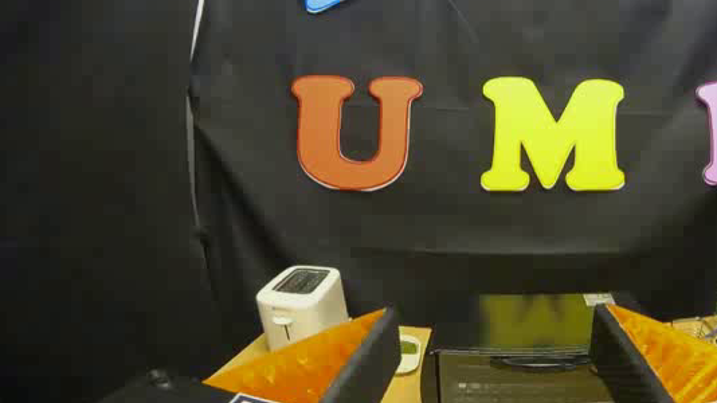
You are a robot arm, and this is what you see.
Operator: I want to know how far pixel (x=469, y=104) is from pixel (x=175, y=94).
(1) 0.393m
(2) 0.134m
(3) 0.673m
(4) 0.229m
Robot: 3
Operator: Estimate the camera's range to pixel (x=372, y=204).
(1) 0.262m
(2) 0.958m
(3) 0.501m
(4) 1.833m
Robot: 2
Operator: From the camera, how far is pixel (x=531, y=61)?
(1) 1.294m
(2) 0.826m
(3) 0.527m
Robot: 2
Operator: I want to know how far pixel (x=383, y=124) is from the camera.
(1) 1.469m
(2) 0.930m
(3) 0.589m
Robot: 2
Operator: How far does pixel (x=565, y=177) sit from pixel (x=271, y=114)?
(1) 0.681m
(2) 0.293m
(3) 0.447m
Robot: 1
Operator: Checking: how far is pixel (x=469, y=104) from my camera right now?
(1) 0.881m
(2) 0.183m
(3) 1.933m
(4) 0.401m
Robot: 1
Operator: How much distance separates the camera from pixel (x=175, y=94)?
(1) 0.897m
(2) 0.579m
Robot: 1
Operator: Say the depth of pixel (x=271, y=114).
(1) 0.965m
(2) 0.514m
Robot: 1
